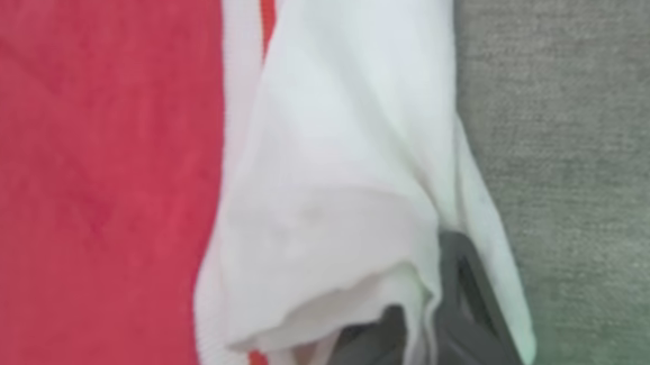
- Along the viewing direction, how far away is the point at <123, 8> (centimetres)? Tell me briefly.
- The point at <123, 8> appears at a camera distance of 13.8cm.
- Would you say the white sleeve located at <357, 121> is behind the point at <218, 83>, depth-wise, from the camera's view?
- No
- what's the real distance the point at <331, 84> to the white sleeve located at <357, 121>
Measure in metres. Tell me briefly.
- The straight-line distance between the point at <331, 84> and the white sleeve located at <357, 121> is 0.009m.
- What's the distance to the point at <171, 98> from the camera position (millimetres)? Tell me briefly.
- Along the camera's viewing axis, the point at <171, 98> is 129mm out.
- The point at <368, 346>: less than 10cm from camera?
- Yes
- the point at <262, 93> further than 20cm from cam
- No
